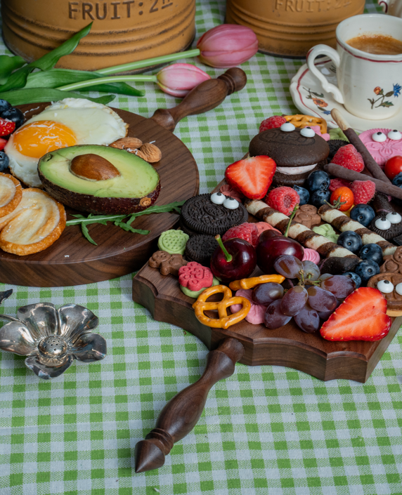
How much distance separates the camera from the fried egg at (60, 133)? 61.0 centimetres
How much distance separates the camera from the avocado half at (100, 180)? 56.6 centimetres
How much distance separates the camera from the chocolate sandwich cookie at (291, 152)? 59.1 centimetres
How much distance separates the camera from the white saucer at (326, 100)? 68.9 centimetres
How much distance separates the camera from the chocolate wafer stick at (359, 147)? 62.4 centimetres
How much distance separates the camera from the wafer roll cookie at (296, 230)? 57.1 centimetres
